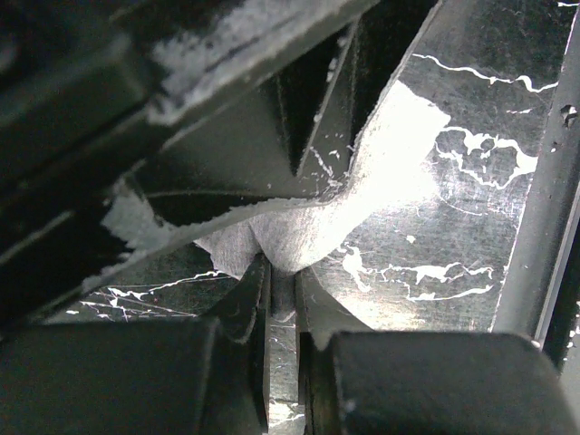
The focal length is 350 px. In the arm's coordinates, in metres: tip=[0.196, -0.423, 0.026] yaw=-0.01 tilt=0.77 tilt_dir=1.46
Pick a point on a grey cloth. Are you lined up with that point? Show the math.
Grey cloth: pixel (395, 140)
Where the gripper would land, going straight down: (286, 266)
Gap right in the picture: about 0.036 m
Gap up in the picture: about 0.049 m
Picture right, in the arm's axes = (cos(yaw), sin(yaw)) = (cos(-0.01), sin(-0.01)) = (1.000, -0.010)
Picture up, in the arm's axes = (-sin(yaw), cos(yaw)) = (0.010, 1.000)
Move = gap right * picture right + gap up * picture up = 0.036 * (1.000, -0.010) + 0.049 * (0.010, 1.000) = (0.036, 0.049) m
Goal = tip + move = (0.196, -0.423) + (0.036, 0.049) = (0.232, -0.374) m
Distance to move = sqrt(0.036^2 + 0.049^2) = 0.061 m
Lined up (within 0.02 m)? 0.061 >= 0.02, so no
